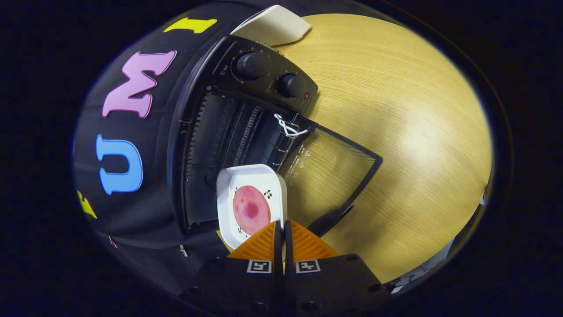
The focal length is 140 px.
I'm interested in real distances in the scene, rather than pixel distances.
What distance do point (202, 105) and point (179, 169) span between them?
3.30 inches

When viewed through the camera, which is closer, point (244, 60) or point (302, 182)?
point (244, 60)

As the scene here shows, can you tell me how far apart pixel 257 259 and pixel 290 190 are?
192 millimetres

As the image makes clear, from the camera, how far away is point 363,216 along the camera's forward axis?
0.595 feet

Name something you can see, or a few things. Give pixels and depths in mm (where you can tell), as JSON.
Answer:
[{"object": "white square plate", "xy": [253, 180], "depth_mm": 192}, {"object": "wooden table", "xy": [396, 132], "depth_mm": 155}, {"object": "black toaster oven", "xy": [228, 132]}, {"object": "wire rack", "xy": [286, 132]}]

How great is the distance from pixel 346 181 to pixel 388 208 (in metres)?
0.08

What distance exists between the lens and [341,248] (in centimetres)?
19.7

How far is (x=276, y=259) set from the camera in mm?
76

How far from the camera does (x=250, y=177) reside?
19.6 centimetres

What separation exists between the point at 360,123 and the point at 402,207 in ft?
0.51

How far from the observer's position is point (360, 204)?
18.8cm

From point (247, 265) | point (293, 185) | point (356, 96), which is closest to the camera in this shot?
point (247, 265)

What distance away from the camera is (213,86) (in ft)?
0.35

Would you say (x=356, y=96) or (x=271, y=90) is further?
(x=356, y=96)

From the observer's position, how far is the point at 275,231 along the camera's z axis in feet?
0.39

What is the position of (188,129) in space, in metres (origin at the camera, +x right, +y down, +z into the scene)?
(-0.095, -0.039, 0.115)

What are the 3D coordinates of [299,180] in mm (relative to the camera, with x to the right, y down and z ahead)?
(25, 32, 253)

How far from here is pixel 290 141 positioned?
8.34 inches
